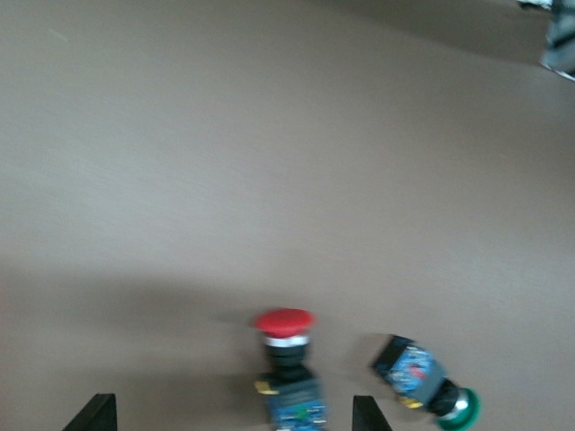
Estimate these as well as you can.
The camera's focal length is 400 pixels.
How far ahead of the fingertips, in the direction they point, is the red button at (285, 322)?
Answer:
11.9 cm.
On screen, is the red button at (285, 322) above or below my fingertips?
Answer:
Above.
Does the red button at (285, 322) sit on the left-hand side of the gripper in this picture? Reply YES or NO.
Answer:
NO.
